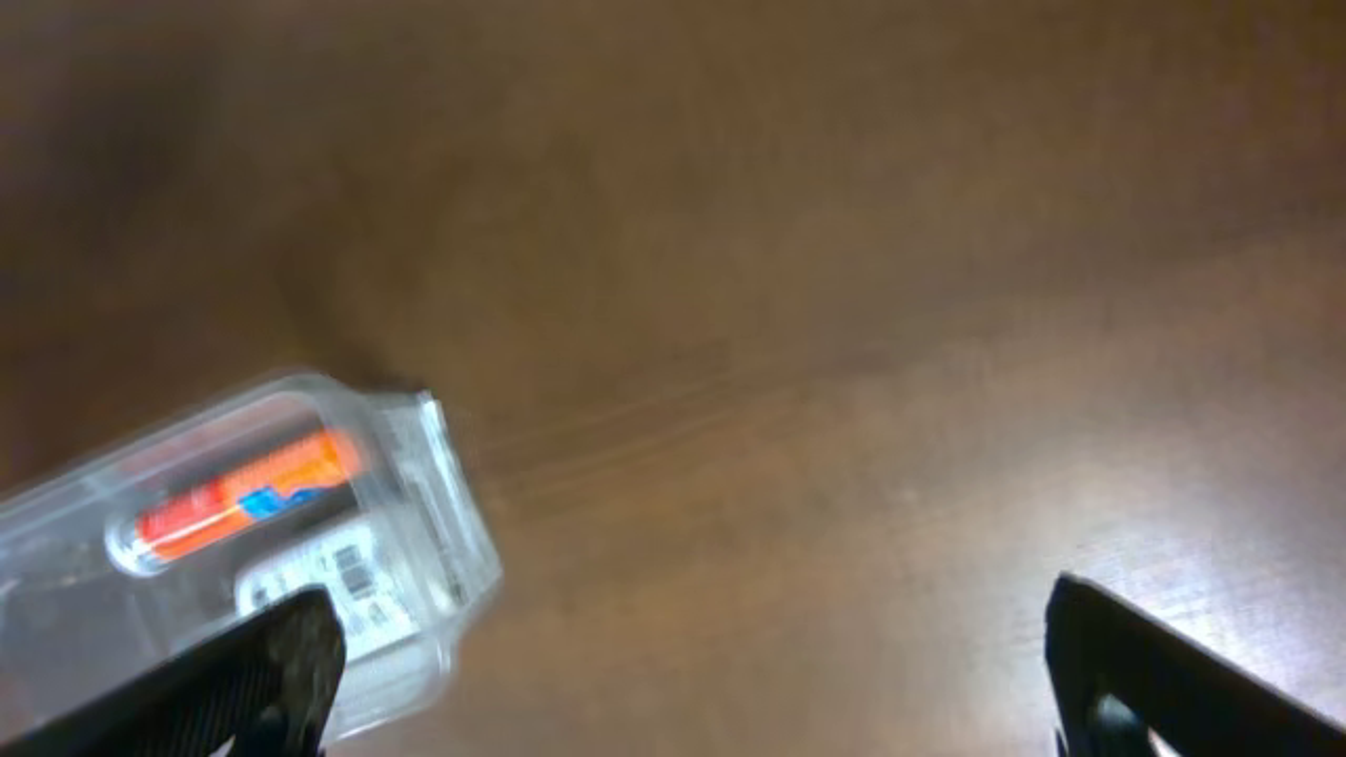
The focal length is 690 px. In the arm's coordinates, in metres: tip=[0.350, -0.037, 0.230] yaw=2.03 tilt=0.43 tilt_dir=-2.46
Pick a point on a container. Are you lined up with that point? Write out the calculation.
Container: pixel (297, 490)
Spot straight below the gripper: (718, 441)
Error right in the picture ≈ -0.201 m
Error up in the picture ≈ -0.025 m
Picture right, in the arm's axes = (cos(yaw), sin(yaw)) = (cos(2.03), sin(2.03)) = (-0.443, 0.896)
Picture up, in the arm's axes = (-sin(yaw), cos(yaw)) = (-0.896, -0.443)
Move = error right × picture right + error up × picture up = -0.201 × (-0.443, 0.896) + (-0.025) × (-0.896, -0.443) = (0.111, -0.169) m
Target = tip + move = (0.350, -0.037) + (0.111, -0.169) = (0.461, -0.206) m
Distance to move = √(0.111² + (-0.169)²) = 0.202 m
Lined up (within 0.02 m)? 0.202 ≥ 0.02, so no
